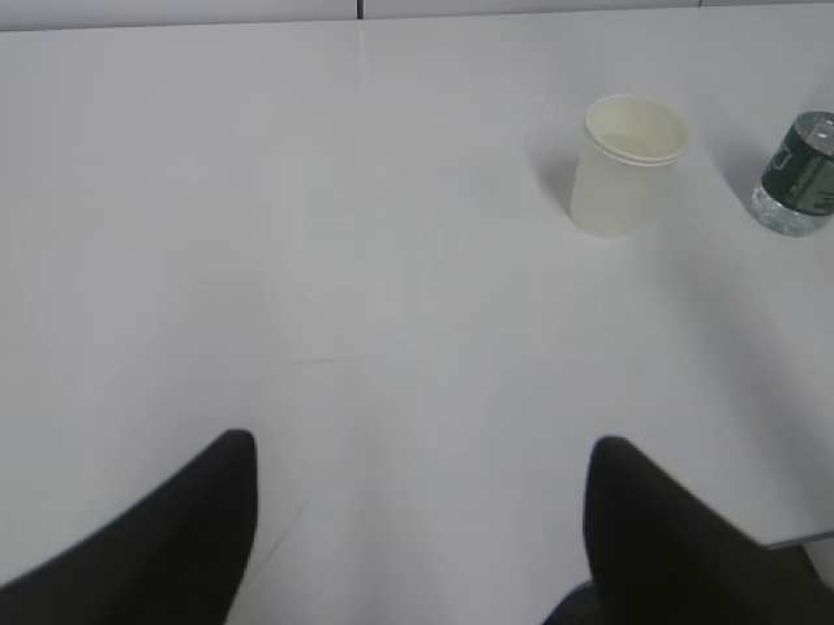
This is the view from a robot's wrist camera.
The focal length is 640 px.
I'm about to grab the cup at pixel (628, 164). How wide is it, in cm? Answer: The cup at pixel (628, 164): about 5.9 cm.
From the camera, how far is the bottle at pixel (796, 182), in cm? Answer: Roughly 47.1 cm.
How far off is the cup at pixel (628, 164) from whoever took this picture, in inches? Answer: About 16.8 in from the camera.
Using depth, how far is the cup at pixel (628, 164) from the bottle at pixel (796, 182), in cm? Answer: Straight line: 14.4 cm.
